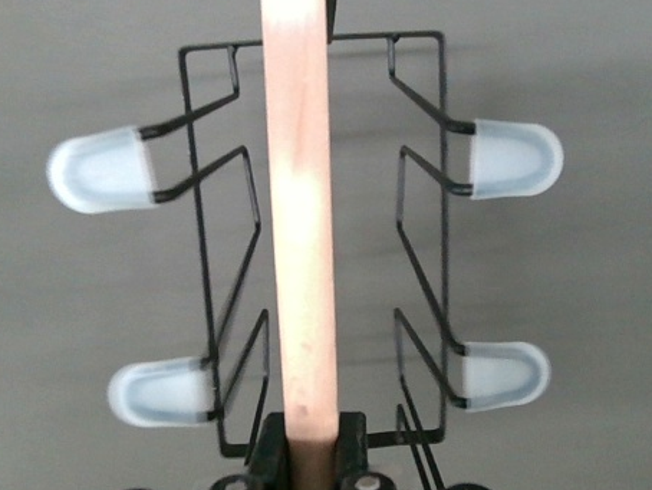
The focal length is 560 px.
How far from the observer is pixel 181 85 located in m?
0.374

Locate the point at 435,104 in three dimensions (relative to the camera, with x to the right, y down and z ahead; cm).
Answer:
(7.5, -9.6, 37.8)

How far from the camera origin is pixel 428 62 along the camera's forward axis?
1.204 feet

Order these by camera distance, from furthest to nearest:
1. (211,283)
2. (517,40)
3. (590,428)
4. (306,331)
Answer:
(590,428) > (211,283) > (517,40) > (306,331)

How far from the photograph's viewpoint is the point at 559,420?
19.20 inches

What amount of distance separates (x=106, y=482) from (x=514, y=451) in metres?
0.380

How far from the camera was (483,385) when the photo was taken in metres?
0.157

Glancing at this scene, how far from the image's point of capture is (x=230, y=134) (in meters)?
0.387

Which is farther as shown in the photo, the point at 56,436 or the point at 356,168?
the point at 56,436

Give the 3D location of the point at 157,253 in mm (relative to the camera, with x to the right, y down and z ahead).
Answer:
(-126, 7, 424)

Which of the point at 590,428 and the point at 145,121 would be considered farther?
the point at 590,428

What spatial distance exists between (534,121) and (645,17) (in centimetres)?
9.3

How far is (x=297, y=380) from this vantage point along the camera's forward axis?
0.133m

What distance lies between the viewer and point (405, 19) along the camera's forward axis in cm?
35.6

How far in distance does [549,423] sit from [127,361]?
37.2 cm

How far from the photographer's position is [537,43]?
0.361 metres

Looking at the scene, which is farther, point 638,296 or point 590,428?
point 590,428

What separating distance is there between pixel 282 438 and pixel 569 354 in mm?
385

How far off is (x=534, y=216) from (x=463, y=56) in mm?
130

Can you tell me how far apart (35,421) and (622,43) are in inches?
21.60

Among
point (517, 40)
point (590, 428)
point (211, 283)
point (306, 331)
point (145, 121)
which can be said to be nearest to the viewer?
point (306, 331)

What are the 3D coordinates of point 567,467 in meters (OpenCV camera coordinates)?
(0.230, 0.212, 0.511)

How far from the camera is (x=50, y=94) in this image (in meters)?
0.377
